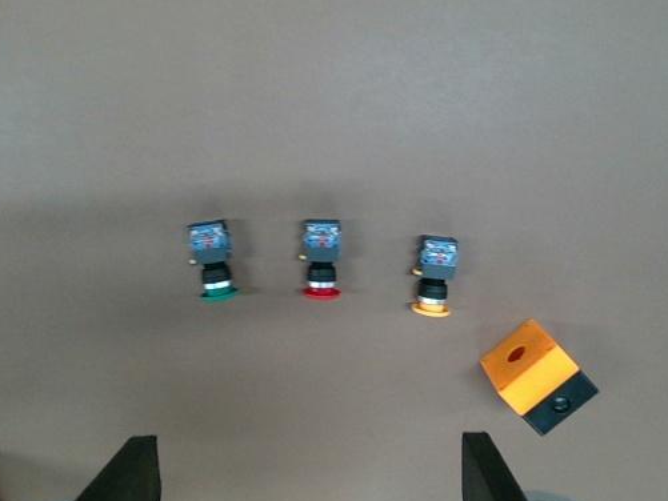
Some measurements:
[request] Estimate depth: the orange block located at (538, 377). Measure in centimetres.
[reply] Approximately 47.4cm
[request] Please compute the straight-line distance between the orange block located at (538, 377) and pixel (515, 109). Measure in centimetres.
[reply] Approximately 25.6cm
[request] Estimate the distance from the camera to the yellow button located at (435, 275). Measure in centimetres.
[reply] Approximately 50.5cm
